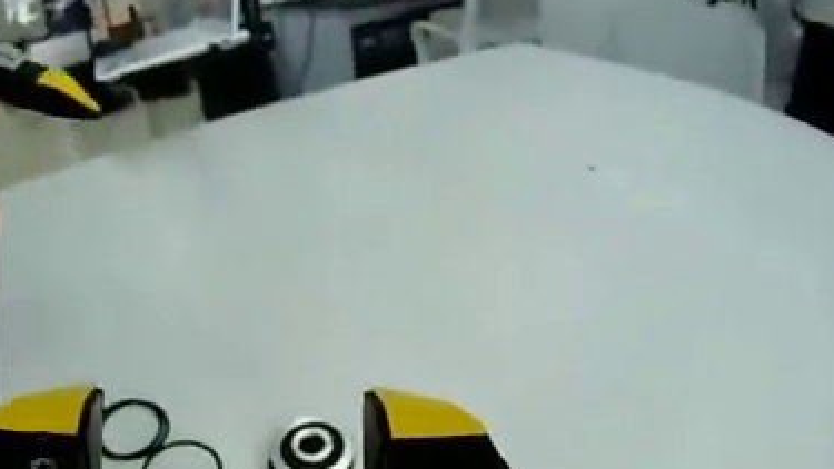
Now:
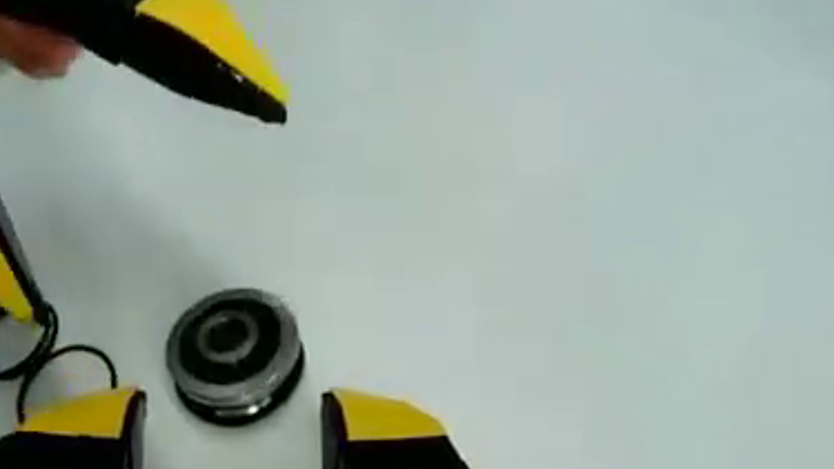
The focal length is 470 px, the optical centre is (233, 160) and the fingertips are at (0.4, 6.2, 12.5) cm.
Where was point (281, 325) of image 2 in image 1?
[343, 439]
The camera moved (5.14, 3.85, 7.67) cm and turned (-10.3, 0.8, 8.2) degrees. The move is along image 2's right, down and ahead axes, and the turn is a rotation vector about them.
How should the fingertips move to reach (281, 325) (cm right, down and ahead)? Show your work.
Same point in image 1: (343, 439)
Lens distortion: too large to triangulate
Depth by eye: about 13.3 cm
Right of the camera: about 1.4 cm
Down from the camera: about 4.9 cm
From the fingertips = (right, down, depth) - fingertips = (1.4, 4.9, 13.3) - (0.4, 6.2, 12.5) = (1.0, -1.3, 0.8) cm
Between the fingers? maybe
